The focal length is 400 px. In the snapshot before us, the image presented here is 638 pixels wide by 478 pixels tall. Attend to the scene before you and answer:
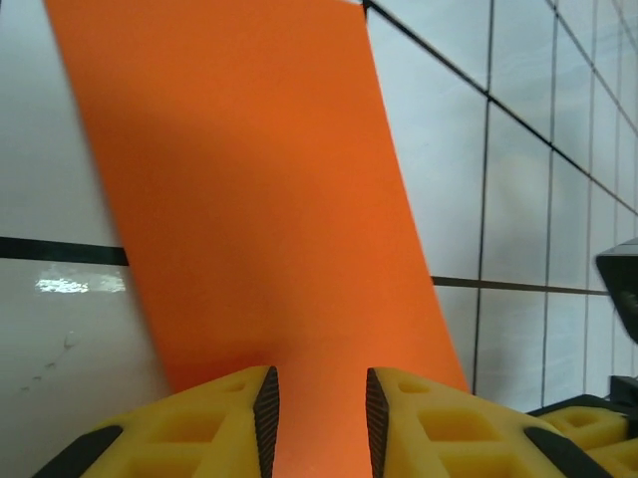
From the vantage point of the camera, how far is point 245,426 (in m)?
0.06

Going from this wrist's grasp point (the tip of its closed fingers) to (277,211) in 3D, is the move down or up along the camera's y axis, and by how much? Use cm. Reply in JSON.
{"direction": "up", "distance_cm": 4.3}

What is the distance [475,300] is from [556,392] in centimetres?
14.9

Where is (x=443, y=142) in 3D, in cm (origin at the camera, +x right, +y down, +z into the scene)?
(5.7, -4.5, 17.8)

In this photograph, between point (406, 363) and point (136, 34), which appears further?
point (406, 363)

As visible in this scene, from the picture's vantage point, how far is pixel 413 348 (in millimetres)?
161

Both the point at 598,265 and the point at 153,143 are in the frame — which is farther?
the point at 598,265

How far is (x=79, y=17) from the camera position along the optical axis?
0.08 metres

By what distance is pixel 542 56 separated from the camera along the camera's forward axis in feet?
0.87

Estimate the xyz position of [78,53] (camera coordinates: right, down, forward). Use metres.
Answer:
(-0.050, -0.039, 0.081)

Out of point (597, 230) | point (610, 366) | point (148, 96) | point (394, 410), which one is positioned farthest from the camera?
point (610, 366)

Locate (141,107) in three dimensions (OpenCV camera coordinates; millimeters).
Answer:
(-40, -31, 90)

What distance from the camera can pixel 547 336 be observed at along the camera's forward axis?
0.27m

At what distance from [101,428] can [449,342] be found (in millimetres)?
152

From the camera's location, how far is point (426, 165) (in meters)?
0.17

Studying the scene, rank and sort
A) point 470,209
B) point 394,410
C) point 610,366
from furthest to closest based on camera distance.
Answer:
1. point 610,366
2. point 470,209
3. point 394,410

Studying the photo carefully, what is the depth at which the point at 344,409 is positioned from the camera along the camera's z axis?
0.435 ft

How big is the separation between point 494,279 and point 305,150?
144 millimetres

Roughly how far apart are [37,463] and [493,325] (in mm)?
203

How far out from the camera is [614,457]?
0.13 metres

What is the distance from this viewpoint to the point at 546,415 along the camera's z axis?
158 mm

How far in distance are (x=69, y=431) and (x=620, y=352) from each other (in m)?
0.52

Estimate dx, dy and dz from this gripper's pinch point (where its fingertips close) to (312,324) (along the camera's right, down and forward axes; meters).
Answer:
(-0.003, -0.008, 0.031)

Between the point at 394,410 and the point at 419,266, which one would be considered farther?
the point at 419,266

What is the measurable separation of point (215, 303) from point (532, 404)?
0.24m

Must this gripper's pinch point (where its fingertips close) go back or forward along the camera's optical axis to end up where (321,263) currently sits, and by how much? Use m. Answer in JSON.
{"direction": "forward", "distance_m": 0.034}

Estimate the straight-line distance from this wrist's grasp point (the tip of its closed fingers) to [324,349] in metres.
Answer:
0.03
